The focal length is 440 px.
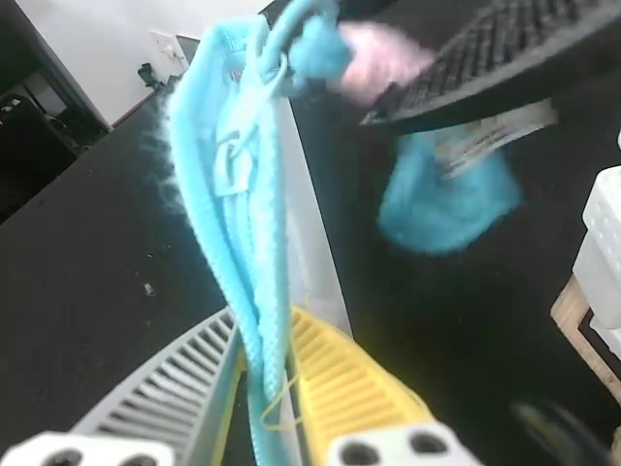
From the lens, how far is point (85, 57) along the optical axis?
1532 mm

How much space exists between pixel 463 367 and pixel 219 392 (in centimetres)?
21.3

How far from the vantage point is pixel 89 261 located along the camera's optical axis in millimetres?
440

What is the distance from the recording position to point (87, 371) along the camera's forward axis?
0.359 meters

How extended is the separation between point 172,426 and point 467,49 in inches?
4.83

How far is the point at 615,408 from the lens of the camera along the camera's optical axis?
0.234 m

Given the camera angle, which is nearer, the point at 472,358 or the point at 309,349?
the point at 309,349

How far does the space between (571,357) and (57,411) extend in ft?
1.195

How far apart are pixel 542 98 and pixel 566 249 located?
0.734 feet

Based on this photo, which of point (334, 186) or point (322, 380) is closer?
point (322, 380)

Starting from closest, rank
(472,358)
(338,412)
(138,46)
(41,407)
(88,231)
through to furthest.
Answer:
(338,412) → (472,358) → (41,407) → (88,231) → (138,46)

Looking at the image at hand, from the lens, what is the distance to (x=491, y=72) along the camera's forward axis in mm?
114

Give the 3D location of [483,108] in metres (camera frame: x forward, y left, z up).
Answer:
(0.121, -0.050, 0.032)

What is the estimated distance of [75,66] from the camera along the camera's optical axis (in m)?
1.547

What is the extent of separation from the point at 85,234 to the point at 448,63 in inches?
17.09

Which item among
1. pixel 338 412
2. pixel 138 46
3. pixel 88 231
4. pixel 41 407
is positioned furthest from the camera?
pixel 138 46

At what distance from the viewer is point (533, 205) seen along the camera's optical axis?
0.323 metres

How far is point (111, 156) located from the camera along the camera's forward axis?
54.3 cm

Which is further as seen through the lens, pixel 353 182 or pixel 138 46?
pixel 138 46

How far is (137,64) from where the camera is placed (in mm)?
1584

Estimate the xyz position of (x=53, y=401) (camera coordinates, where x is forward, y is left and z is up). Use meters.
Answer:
(0.352, 0.196, -0.139)

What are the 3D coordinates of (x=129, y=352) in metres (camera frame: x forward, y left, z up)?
(0.357, 0.137, -0.101)

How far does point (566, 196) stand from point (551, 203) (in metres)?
0.012
